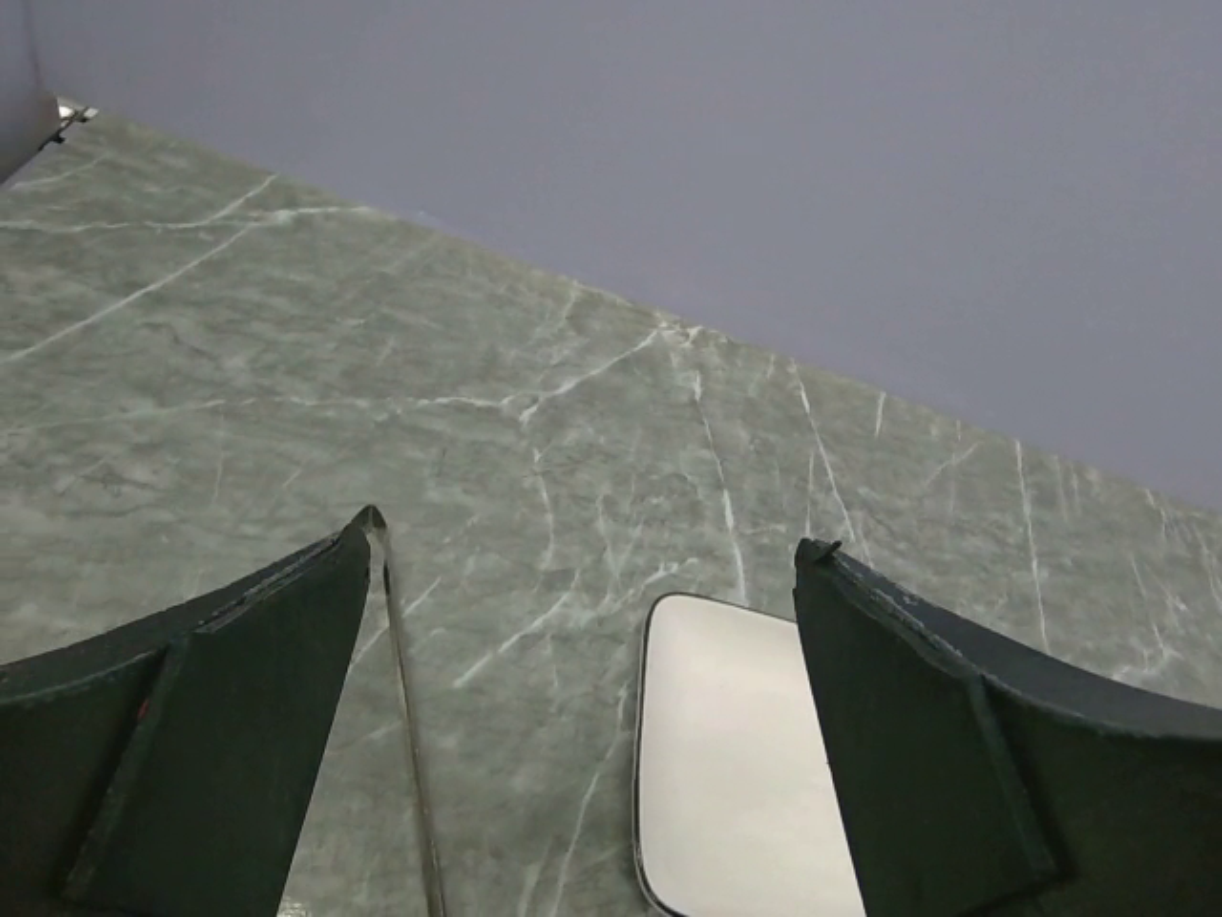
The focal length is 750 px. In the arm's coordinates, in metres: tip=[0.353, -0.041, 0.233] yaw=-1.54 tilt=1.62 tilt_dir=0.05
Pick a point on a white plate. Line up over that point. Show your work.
White plate: at (739, 831)
Where the gripper would land: (388, 847)
Offset right in the image: about 0.156 m
Offset up in the image: about 0.021 m
Image right, in the arm's axes = (cos(yaw), sin(yaw)) = (cos(-1.54), sin(-1.54)) = (0.031, -1.000)
Image up, in the arm's axes = (-sin(yaw), cos(yaw)) = (1.000, 0.031)
Move = offset right * image right + offset up * image up = 0.156 * (0.031, -1.000) + 0.021 * (1.000, 0.031) = (0.026, -0.155) m
Goal = tip + move = (0.353, -0.041) + (0.026, -0.155) = (0.379, -0.196) m
Distance to move = sqrt(0.026^2 + (-0.155)^2) = 0.157 m
Already lined up (within 0.02 m)? 0.157 >= 0.02, so no
